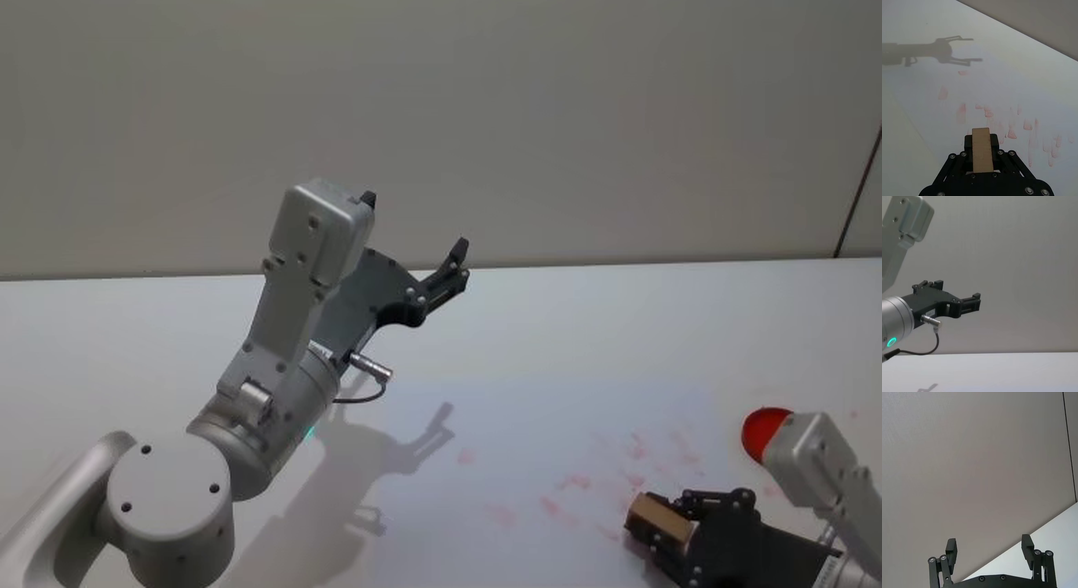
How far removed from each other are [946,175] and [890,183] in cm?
8.7

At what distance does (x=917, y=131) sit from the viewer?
0.678 feet

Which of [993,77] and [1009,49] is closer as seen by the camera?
[993,77]

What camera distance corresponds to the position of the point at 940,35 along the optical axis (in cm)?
38.7

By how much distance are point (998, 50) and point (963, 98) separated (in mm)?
166

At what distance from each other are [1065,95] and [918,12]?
0.460 meters

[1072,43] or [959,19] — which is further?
[959,19]

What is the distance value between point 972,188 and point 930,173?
0.308 feet

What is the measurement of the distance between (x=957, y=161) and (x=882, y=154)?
10.6 cm

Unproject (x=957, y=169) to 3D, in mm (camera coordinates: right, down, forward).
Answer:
(-17, 55, 124)

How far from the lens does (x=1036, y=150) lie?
206mm

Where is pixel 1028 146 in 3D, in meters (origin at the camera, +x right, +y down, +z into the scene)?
(0.063, 0.063, 0.208)

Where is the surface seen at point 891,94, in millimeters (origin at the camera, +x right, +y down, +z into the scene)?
(-137, -5, 245)

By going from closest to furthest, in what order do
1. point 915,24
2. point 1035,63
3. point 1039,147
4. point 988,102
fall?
point 1039,147
point 988,102
point 1035,63
point 915,24

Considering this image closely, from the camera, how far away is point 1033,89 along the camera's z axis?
0.282 metres

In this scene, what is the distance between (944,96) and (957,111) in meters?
0.036

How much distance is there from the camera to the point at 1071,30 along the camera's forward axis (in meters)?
0.357

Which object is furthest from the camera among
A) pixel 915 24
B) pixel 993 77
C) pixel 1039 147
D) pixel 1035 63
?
pixel 915 24

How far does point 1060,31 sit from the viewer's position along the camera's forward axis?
37.4cm

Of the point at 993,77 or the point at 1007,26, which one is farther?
the point at 1007,26

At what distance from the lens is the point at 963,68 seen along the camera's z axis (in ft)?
1.001

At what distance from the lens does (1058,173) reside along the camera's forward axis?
188mm

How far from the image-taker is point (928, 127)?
0.212m
